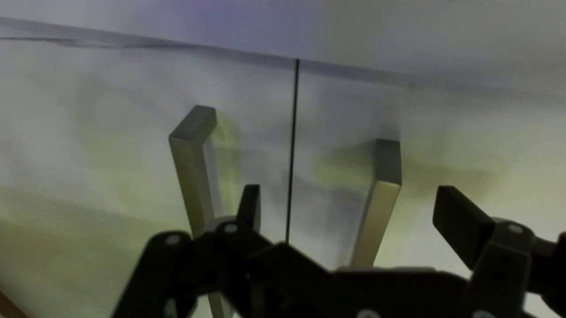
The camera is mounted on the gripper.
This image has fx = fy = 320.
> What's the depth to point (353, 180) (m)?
Depth: 0.192m.
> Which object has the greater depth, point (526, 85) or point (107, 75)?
Point (107, 75), by depth.
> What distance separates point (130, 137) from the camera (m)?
Looks like 0.218m.
